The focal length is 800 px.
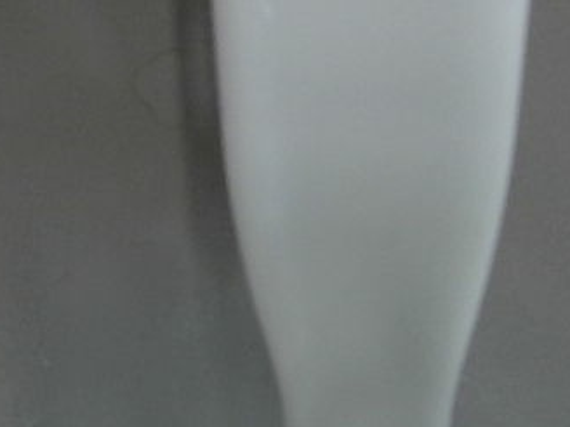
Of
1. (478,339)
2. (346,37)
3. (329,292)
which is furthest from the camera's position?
(478,339)

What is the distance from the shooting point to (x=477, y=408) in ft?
0.78

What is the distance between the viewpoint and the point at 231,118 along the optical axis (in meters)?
0.17

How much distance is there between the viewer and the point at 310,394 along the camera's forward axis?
0.18m

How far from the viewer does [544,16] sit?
0.18 m

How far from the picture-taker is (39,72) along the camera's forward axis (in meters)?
0.17

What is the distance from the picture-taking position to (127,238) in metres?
0.20

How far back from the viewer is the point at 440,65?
0.527 feet

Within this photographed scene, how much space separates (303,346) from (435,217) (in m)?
0.04

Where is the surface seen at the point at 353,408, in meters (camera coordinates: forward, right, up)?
(0.184, 0.015, -0.043)

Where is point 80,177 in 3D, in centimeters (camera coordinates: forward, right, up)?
(18.7, -4.8, 0.8)

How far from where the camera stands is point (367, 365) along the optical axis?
18.1 cm

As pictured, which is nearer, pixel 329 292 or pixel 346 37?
pixel 346 37

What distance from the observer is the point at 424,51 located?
0.519 ft

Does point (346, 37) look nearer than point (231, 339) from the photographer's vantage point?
Yes

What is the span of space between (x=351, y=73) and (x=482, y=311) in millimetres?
92

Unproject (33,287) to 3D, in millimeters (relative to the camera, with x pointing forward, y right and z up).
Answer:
(202, -62, -18)

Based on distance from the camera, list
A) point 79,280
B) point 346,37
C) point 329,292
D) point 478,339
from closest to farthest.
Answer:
point 346,37
point 329,292
point 79,280
point 478,339

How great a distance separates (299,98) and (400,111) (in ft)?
0.07

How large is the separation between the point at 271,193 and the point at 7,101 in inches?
2.46

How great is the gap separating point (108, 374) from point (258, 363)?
0.04 m
